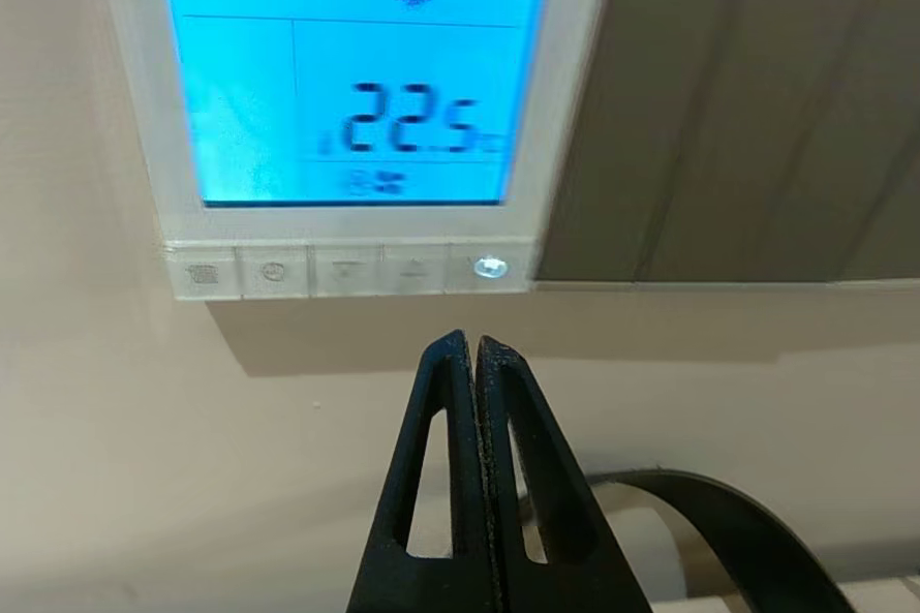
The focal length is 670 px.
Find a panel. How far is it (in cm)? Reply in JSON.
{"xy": [561, 120], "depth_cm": 13.9}
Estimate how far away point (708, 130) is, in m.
0.15
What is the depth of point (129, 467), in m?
0.23
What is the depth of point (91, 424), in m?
0.21
